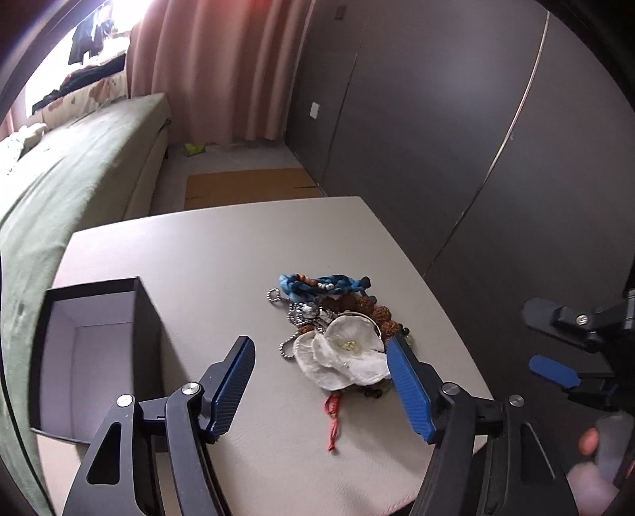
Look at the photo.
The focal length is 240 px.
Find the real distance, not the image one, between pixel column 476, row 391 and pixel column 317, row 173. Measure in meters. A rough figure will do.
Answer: I'd say 1.21 metres.
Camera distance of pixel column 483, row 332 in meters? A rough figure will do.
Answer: Roughly 0.52 metres.
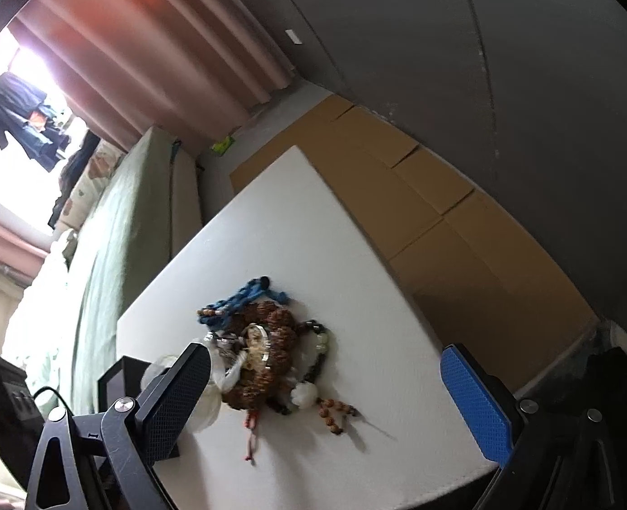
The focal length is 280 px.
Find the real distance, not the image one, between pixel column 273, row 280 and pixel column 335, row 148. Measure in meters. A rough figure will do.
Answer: I'd say 0.87 metres.
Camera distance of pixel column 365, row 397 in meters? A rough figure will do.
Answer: Roughly 0.17 metres.
